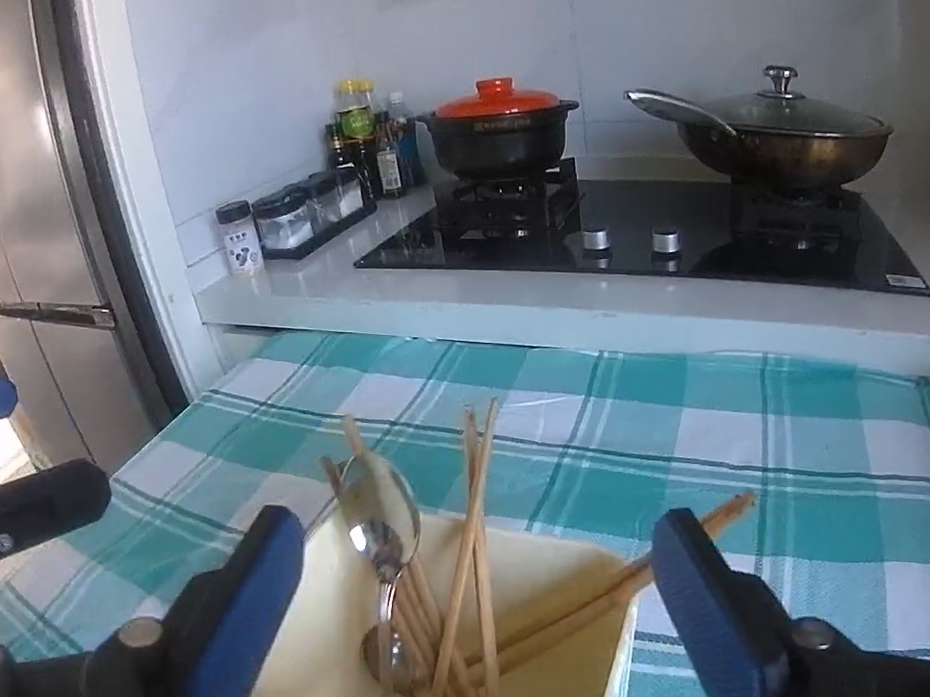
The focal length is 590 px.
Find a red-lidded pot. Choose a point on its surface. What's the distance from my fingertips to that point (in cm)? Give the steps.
Where the fingertips would meet: pixel (479, 515), depth ≈ 12.9 cm
Red-lidded pot: pixel (503, 131), depth ≈ 79.0 cm
Ahead = object depth − fingertip depth = 79.0 − 12.9 = 66.1 cm
Right of the fingertips ≈ 3.8 cm
Down from the fingertips ≈ -34.6 cm
Straight-line distance = √(ahead² + right² + down²) = √(66.1² + 3.8² + (-34.6)²) = 74.7 cm
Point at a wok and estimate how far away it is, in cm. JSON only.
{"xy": [786, 140], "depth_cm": 59.1}
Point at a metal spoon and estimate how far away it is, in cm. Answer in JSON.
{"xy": [379, 509], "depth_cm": 26.3}
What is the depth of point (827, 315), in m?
0.53
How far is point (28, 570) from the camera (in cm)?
42.1
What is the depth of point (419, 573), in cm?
27.8
